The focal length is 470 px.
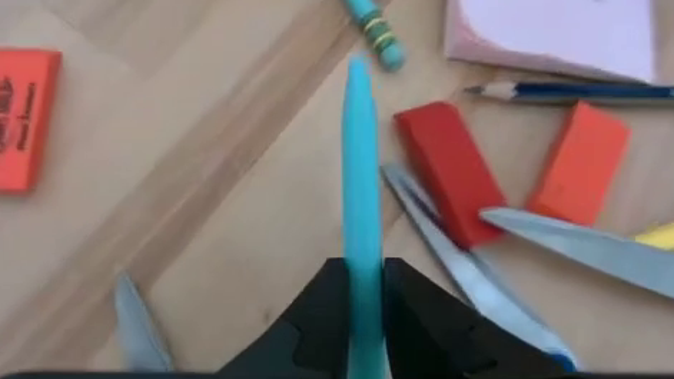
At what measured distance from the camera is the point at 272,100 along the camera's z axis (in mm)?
154

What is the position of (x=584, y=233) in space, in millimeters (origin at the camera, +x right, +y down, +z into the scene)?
(75, 14, 144)

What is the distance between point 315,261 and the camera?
14.1 centimetres

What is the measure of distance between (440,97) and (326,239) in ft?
0.211

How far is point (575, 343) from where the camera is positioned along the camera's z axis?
0.474ft

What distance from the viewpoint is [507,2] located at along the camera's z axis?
0.164m

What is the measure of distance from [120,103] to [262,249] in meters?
0.066

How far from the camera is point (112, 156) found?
14.1 centimetres

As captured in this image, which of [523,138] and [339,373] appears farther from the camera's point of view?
[523,138]

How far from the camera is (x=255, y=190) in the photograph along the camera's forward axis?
0.145 metres

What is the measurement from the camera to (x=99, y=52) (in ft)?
0.495

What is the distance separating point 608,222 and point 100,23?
0.604ft

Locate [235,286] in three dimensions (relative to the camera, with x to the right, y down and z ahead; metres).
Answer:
(-0.030, 0.029, 0.135)

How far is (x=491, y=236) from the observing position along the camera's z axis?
5.61 inches

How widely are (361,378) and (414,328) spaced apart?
0.027 meters

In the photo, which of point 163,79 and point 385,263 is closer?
point 385,263

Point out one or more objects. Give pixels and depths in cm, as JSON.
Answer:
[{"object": "teal pen", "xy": [361, 209], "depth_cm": 10.3}]

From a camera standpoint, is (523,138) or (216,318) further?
(523,138)
